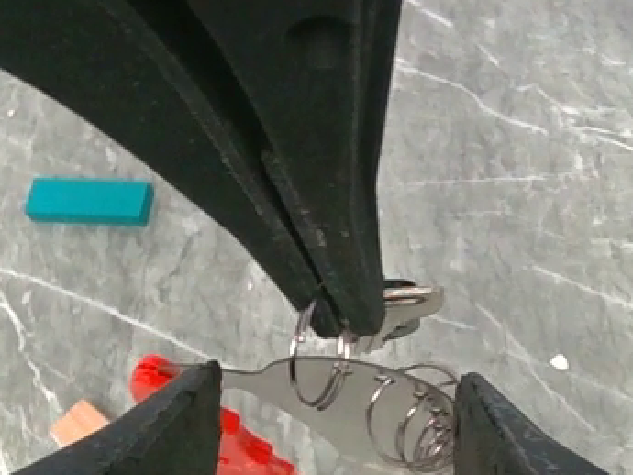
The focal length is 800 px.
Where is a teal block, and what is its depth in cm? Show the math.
Location: (70, 200)
Edges: (28, 199), (151, 203)
Span in the image = sqrt((151 - 28)**2 + (203 - 199)**2) = 123 px
Actual span ~ 7.9 cm
Depth = focal length * actual span / span in the image = 800 * 7.9 / 123 = 51.4 cm
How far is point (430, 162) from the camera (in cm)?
49.2
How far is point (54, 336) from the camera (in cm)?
46.4
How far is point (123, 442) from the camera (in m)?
0.104
